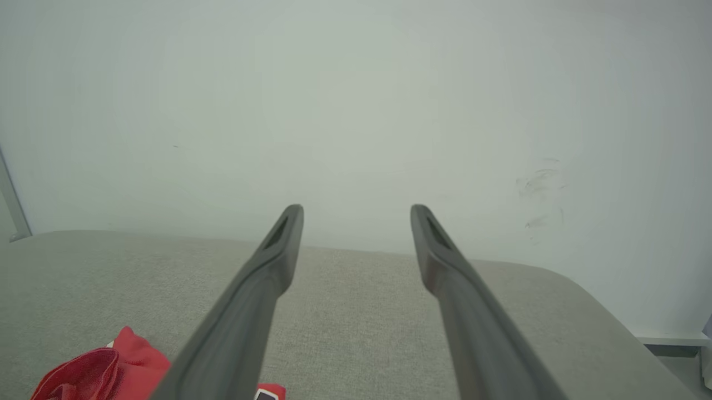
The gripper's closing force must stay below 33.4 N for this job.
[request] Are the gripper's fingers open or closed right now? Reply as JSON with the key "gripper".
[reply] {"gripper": "open"}
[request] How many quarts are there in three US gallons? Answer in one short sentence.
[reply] There are 12 quarts in three US gallons.
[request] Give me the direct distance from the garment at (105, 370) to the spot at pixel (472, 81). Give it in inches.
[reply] 26.5 inches.
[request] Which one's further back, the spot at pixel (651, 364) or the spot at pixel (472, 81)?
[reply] The spot at pixel (472, 81).
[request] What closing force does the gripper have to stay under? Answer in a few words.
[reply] 33.4 N
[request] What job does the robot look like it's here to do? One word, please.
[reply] Folding
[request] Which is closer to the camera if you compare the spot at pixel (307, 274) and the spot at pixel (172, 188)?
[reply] The spot at pixel (307, 274).
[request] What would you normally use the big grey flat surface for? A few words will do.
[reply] Putting or working on things
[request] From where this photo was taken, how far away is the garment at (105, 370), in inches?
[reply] 8.5 inches.
